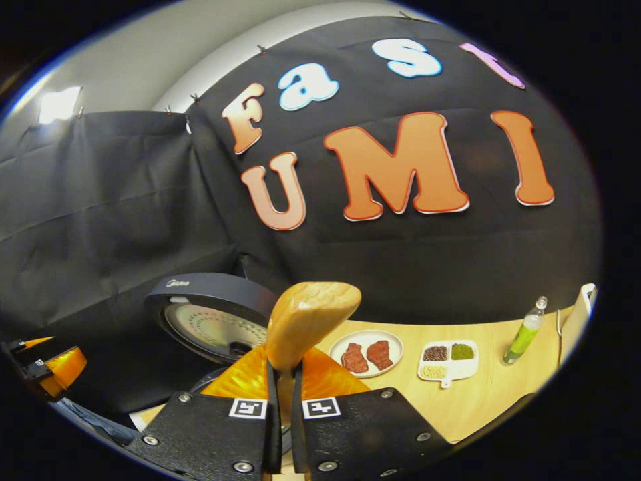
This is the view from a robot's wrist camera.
camera range to the plate at [366, 353] - 51.3 cm
the wooden spoon at [307, 321] distance from lens - 8.5 cm
distance from point [234, 120] to the wooden spoon at [307, 321] - 101.8 cm
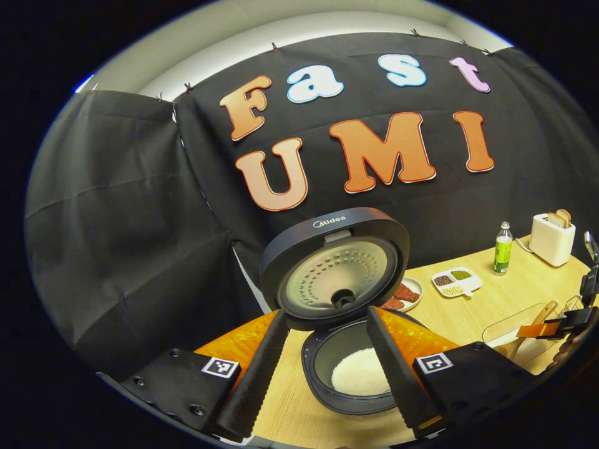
camera range to point [457, 249] - 66.5 cm
point [437, 227] distance from lens - 66.3 cm
distance from point [258, 211] to point [350, 111] - 68.8 cm
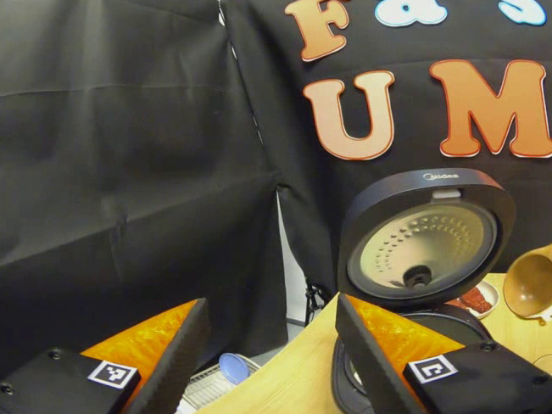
camera range to point [420, 9] - 53.1 cm
the rice cooker at [420, 243] distance from lens - 31.9 cm
distance from point [286, 226] to point [279, 215] - 7.1 cm
